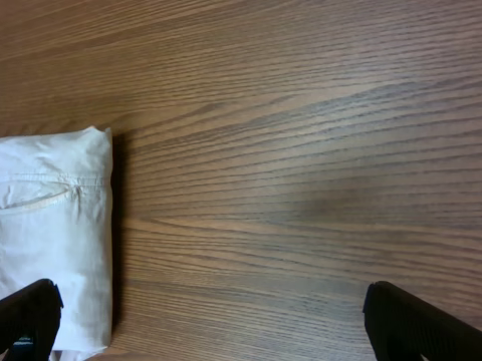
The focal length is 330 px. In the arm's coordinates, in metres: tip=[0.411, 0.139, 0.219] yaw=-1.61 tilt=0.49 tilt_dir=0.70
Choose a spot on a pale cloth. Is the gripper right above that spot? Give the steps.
Pale cloth: pixel (35, 178)
Going straight down, the gripper lands at: (294, 199)
Offset right in the picture ~ -0.260 m
Offset up in the picture ~ 0.015 m
Picture right, in the arm's axes = (cos(yaw), sin(yaw)) = (cos(-1.61), sin(-1.61)) = (-0.039, -0.999)
Picture up, in the arm's axes = (-sin(yaw), cos(yaw)) = (0.999, -0.039)
Move = offset right * picture right + offset up * picture up = -0.260 * (-0.039, -0.999) + 0.015 * (0.999, -0.039) = (0.025, 0.259) m
Goal = tip + move = (0.411, 0.139) + (0.025, 0.259) = (0.436, 0.398) m
Length of the move = sqrt(0.025**2 + 0.259**2) = 0.260 m
Lined up (within 0.02 m)? 0.260 >= 0.02, so no
